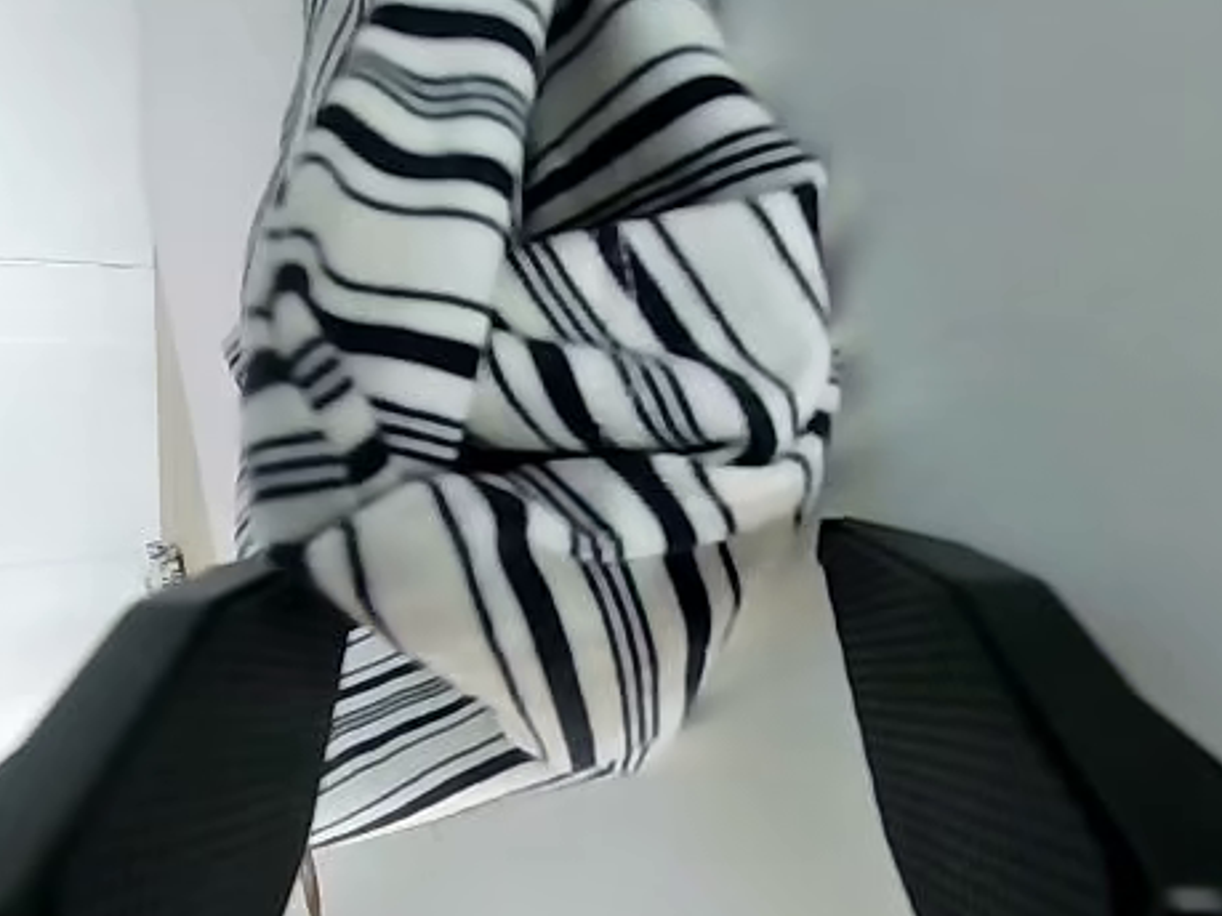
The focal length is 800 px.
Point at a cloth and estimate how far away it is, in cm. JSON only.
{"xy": [536, 363], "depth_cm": 9.7}
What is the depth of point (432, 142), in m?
0.095
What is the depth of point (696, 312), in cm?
9.7
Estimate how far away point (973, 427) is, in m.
0.086
